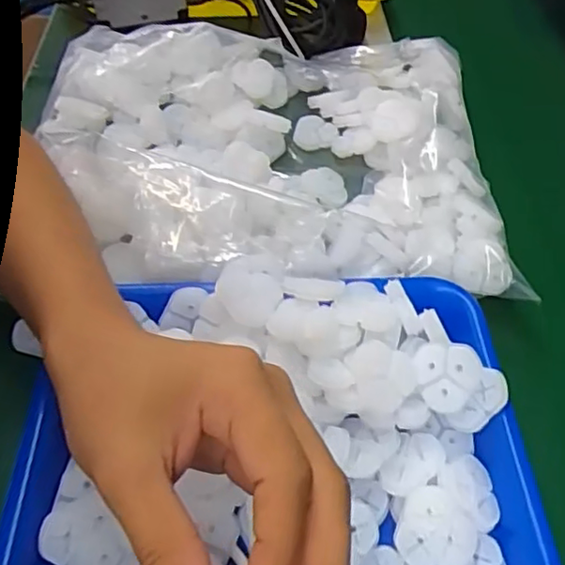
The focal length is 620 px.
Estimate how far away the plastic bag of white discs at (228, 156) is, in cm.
46.1
